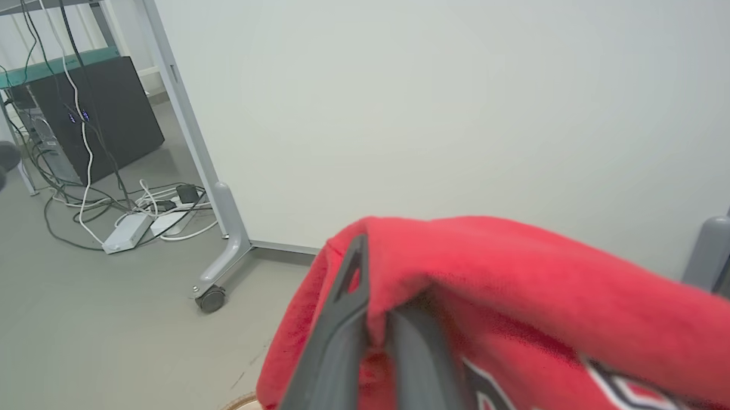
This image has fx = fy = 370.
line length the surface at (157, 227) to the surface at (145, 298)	0.35 meters
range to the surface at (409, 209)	0.72 meters
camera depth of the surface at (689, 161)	0.50 meters
